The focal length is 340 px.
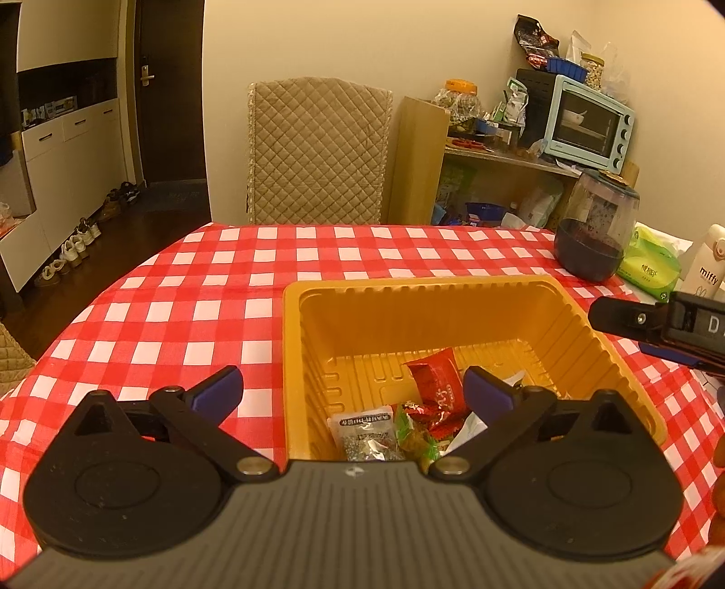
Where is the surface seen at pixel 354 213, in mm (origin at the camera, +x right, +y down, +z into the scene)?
(2, -239, 1096)

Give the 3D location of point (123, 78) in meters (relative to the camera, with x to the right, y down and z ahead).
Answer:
(-1.902, -1.719, 1.902)

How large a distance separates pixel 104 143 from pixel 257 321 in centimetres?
272.0

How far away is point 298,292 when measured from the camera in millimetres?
269

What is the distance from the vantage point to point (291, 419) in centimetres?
17.4

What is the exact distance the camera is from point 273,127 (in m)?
0.904

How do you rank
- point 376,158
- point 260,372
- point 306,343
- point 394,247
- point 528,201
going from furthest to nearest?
point 528,201 → point 376,158 → point 394,247 → point 260,372 → point 306,343

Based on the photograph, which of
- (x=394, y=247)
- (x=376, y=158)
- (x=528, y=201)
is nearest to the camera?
(x=394, y=247)

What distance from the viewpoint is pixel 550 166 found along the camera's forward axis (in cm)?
94.4

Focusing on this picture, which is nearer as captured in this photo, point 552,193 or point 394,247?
point 394,247

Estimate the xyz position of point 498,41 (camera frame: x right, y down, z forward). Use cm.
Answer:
(57.2, -96.7, 98.5)

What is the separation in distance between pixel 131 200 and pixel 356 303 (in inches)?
109.76

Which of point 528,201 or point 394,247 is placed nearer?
point 394,247

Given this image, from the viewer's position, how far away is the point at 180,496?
4.6cm

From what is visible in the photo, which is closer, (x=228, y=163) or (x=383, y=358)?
(x=383, y=358)

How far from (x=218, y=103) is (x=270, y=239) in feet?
2.995

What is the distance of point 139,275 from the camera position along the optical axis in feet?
1.206

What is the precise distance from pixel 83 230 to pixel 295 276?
2.281m

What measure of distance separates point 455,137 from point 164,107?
254.9 centimetres

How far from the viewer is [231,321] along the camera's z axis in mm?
320

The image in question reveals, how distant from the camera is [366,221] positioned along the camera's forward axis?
3.658 feet

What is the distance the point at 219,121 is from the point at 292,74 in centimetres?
32.1

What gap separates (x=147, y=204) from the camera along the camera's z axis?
2.328 meters
